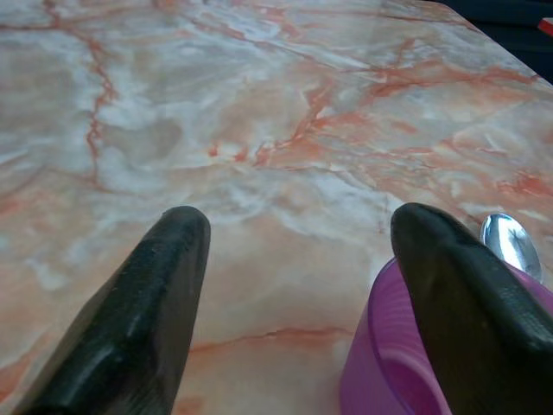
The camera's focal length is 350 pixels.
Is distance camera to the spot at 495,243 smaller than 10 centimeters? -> No.
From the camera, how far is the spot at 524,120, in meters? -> 0.399
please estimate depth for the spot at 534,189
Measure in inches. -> 12.0
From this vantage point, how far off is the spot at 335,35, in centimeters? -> 53.8
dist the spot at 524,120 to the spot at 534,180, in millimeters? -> 122
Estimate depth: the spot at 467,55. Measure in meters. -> 0.538
